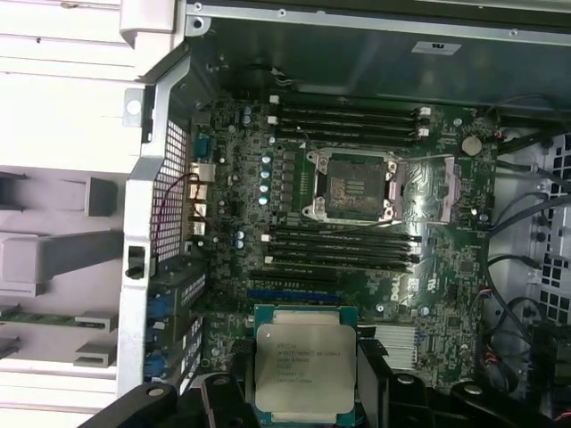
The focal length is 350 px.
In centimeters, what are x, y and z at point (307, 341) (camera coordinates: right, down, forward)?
(0.9, 5.1, 14.7)

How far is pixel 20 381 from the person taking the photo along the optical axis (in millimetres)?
384

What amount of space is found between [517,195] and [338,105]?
216mm

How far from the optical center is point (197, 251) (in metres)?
0.35

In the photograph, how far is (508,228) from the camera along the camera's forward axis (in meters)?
0.38

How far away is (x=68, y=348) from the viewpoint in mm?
375

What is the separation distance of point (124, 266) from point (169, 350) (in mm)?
80

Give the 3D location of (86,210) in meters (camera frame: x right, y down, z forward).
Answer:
(-0.191, -0.007, 0.335)

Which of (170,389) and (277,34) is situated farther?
(277,34)

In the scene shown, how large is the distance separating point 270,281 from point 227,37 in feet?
0.74

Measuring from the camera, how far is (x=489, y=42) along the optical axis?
21.6cm

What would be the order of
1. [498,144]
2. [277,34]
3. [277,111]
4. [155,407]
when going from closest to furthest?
1. [155,407]
2. [277,34]
3. [277,111]
4. [498,144]

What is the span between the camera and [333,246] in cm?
36.1

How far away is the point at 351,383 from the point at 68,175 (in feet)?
1.18

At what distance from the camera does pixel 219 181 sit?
1.181ft

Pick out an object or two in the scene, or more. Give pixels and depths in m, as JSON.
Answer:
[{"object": "socket", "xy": [350, 185], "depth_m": 0.359}]

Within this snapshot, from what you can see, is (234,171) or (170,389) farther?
(234,171)

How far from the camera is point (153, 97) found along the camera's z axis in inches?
8.86
